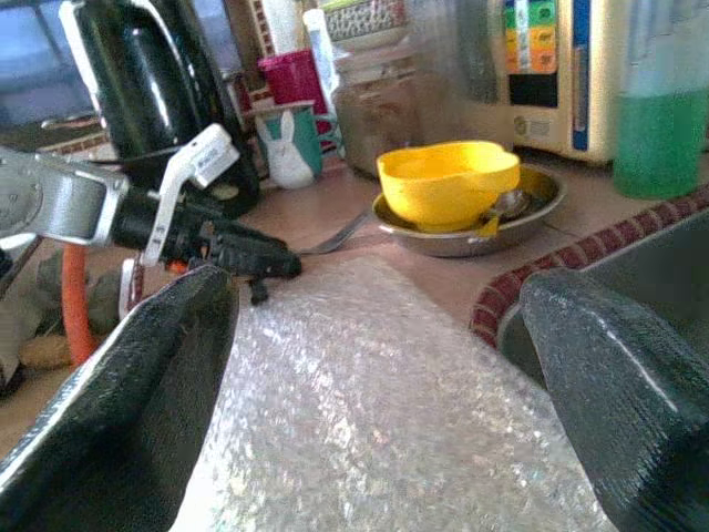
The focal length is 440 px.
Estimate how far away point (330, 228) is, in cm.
46.1
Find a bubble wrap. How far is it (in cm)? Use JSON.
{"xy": [366, 416], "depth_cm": 20.8}
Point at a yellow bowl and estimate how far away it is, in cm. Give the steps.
Location: (441, 185)
Endpoints: (385, 196), (519, 178)
Size in pixels = sqrt((519 - 385)^2 + (196 - 178)^2) = 135 px
Physical size: about 11.2 cm
Distance from the camera = focal length * physical size / size in pixels = 440 * 11.2 / 135 = 36.5 cm
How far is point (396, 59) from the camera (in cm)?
48.7
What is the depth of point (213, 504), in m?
0.184
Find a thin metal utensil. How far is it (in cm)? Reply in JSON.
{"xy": [336, 241], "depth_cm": 42.6}
